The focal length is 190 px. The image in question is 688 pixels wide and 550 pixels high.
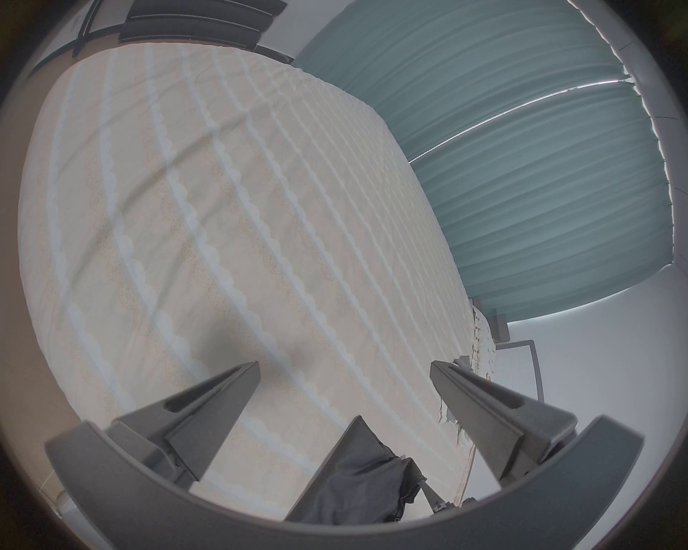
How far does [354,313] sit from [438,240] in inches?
33.78

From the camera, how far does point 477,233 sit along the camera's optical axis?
4.206 ft

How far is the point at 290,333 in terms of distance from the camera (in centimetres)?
22.1

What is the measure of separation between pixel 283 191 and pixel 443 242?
41.01 inches

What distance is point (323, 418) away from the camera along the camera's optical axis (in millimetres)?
215

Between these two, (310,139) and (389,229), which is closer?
(310,139)

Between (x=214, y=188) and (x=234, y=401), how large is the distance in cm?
23.4

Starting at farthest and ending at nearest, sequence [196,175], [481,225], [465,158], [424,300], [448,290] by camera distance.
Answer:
[481,225] > [465,158] > [448,290] > [424,300] > [196,175]

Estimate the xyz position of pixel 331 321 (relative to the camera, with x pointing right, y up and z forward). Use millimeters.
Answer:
(-16, -69, 272)

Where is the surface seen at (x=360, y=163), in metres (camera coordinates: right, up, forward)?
(0.051, 0.322, 0.488)

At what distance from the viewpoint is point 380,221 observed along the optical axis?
1.524 feet

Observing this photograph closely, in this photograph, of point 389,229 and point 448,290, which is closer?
point 389,229

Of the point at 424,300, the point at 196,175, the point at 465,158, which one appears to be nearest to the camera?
the point at 196,175

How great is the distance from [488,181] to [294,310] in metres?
1.589

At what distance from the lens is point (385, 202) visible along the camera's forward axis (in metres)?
0.527

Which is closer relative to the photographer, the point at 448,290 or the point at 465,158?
the point at 448,290

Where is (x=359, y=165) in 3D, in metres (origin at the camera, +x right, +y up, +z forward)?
(0.048, 0.313, 0.481)

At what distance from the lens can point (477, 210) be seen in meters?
1.208

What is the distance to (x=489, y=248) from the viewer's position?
4.190 ft

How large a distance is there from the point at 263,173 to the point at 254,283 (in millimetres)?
169

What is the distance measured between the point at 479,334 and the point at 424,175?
49.58 inches

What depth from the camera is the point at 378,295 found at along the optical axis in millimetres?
373

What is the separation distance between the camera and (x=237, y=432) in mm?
140
